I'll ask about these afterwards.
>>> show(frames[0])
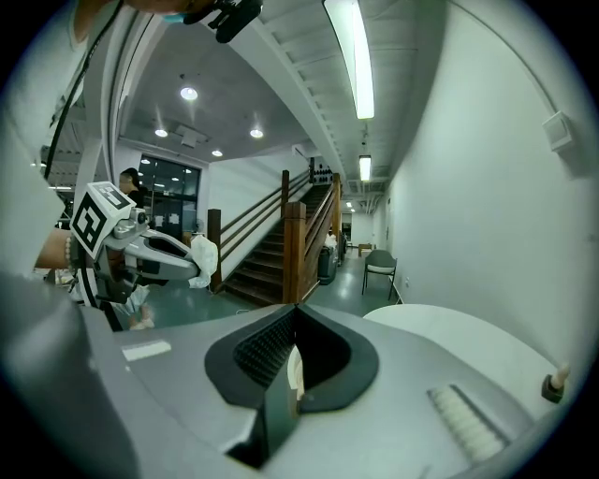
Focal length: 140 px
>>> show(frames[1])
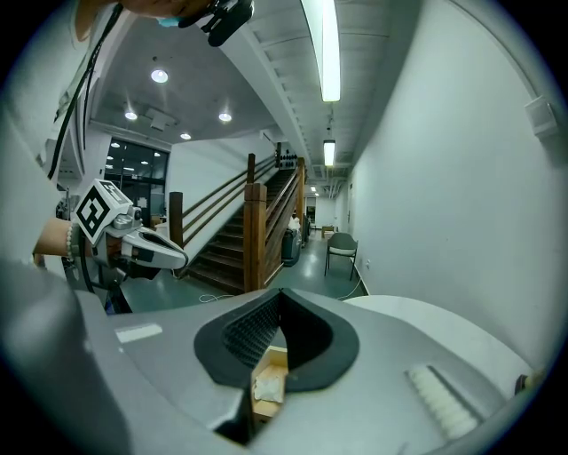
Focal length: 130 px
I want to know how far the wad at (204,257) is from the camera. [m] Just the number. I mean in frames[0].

0.17

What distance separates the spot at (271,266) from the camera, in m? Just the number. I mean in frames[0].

2.03

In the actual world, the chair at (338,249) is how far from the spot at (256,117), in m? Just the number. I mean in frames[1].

5.27

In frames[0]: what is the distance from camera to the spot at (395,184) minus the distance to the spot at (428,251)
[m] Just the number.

1.22

